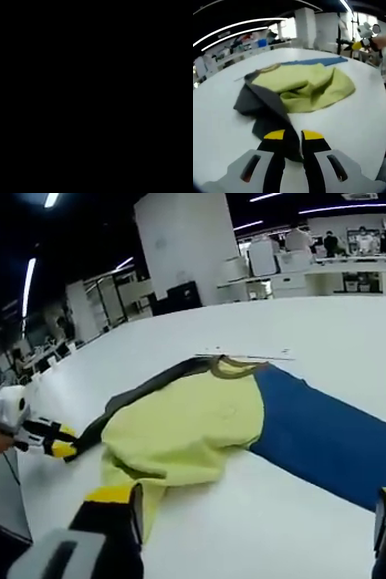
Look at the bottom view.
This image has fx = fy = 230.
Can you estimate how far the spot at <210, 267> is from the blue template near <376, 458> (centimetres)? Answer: Estimated: 303.0 centimetres.
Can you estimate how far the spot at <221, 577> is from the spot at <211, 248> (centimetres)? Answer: Estimated: 322.2 centimetres.
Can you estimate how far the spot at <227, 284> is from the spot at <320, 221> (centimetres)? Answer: Estimated: 435.2 centimetres.
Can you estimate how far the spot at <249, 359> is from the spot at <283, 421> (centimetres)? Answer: Estimated: 23.3 centimetres.
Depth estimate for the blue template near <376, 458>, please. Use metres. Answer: 0.177 metres.
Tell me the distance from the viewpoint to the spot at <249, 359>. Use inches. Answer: Depth: 19.4 inches.
